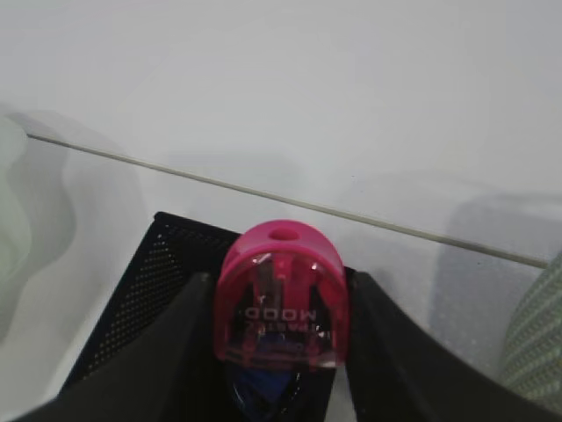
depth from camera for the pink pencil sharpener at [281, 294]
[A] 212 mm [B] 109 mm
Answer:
[B] 109 mm
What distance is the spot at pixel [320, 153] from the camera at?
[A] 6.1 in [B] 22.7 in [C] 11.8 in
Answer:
[C] 11.8 in
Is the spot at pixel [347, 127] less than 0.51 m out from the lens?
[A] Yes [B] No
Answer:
[A] Yes
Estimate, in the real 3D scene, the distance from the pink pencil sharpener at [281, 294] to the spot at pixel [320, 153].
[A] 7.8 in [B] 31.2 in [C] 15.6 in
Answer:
[A] 7.8 in
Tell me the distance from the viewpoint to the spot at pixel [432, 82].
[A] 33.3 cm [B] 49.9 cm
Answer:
[A] 33.3 cm
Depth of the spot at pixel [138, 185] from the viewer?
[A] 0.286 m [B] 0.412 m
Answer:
[A] 0.286 m
